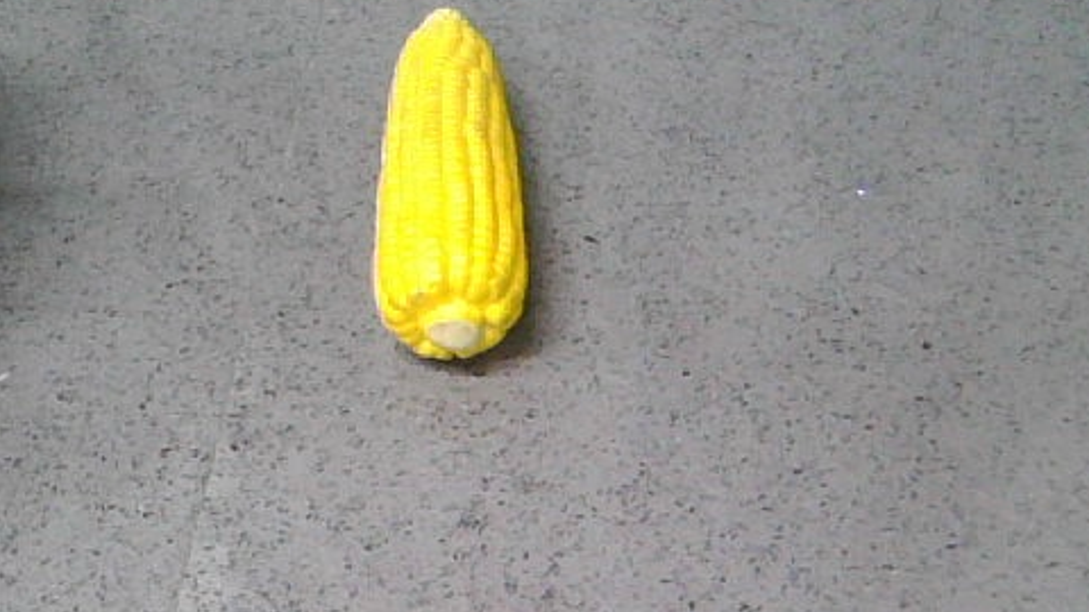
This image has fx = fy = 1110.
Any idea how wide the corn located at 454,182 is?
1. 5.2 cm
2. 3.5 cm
1.
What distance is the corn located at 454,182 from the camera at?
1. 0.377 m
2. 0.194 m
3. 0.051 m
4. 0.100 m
1.
